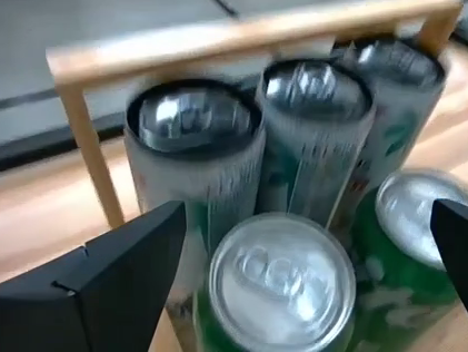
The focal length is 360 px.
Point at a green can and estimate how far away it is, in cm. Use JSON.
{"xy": [282, 284], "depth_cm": 13.0}
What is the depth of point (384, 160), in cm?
20.5
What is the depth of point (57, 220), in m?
0.276
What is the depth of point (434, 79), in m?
0.182
